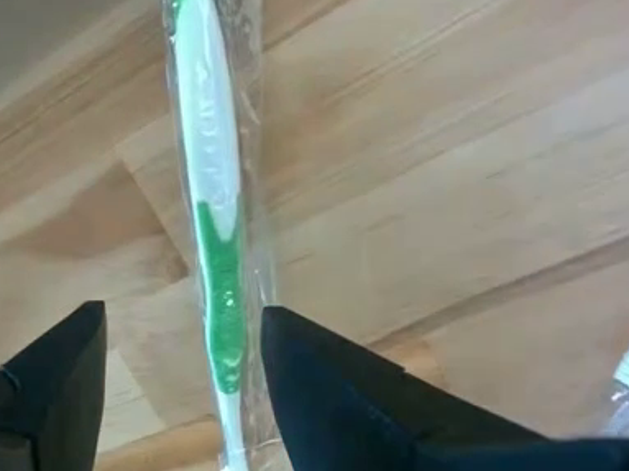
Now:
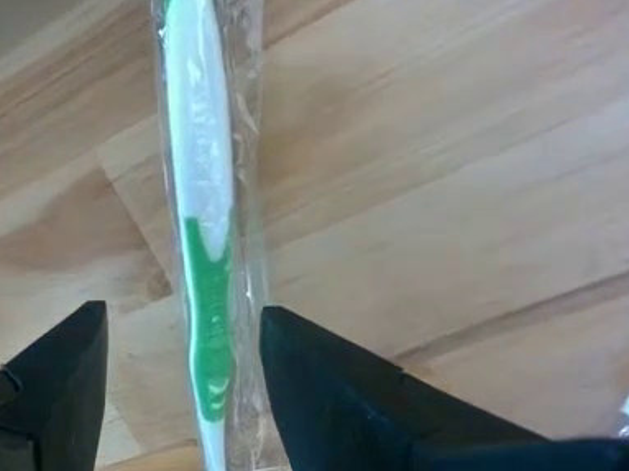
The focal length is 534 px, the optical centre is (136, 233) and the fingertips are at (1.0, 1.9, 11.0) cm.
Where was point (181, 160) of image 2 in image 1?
[192, 151]
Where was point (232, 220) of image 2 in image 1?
[240, 205]
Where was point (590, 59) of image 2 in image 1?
[560, 49]
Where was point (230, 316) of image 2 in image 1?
[242, 293]
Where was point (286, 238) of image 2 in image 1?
[292, 220]
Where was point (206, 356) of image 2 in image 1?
[220, 332]
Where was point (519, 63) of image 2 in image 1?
[495, 55]
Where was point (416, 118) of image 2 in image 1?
[406, 107]
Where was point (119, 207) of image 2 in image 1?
[139, 197]
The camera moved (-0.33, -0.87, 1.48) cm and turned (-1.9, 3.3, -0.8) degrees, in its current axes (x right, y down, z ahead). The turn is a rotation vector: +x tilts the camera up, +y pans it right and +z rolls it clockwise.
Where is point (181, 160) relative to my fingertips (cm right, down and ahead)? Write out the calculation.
Same point in image 1: (192, 151)
Lens distortion: small
Corrected for the turn = (192, 151) rotated by (1.9, -3.3, 0.8) degrees = (163, 134)
Disparity in y = 134 - 160 = -26 px
Pixels from centre = 134 - 233 = -99 px
Depth = (focal length * move down - pixels from centre * move ahead) / disparity = (534 * (-0.87) - (-99) * 1.48) / (-26) = (-464.58 - (-146.52)) / (-26) = -318.06 / (-26) = 12.2 cm
Right of the camera = (x - centre x) * depth / focal length = (181 - 136) * 12.2 / 534 = 1.0 cm
Down from the camera = (y - centre y) * depth / focal length = (160 - 233) * 12.2 / 534 = -1.7 cm
From the fingertips = (right, down, depth) - fingertips = (1.0, -1.7, 12.2) - (1.0, 1.9, 11.0) = (0.0, -3.6, 1.2) cm
Between the fingers? no
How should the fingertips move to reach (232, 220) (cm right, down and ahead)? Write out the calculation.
Same point in image 1: (240, 205)
Lens distortion: small
Corrected for the turn = (240, 205) rotated by (1.9, -3.3, 0.8) degrees = (209, 189)
Disparity in y = 189 - 220 = -31 px
Pixels from centre = 189 - 233 = -44 px
Depth = (focal length * move down - pixels from centre * move ahead) / disparity = (534 * (-0.87) - (-44) * 1.48) / (-31) = (-464.58 - (-65.12)) / (-31) = -399.46 / (-31) = 12.9 cm
Right of the camera = (x - centre x) * depth / focal length = (232 - 136) * 12.9 / 534 = 2.3 cm
Down from the camera = (y - centre y) * depth / focal length = (220 - 233) * 12.9 / 534 = -0.3 cm
From the fingertips = (right, down, depth) - fingertips = (2.3, -0.3, 12.9) - (1.0, 1.9, 11.0) = (1.3, -2.2, 1.9) cm
Between the fingers? no
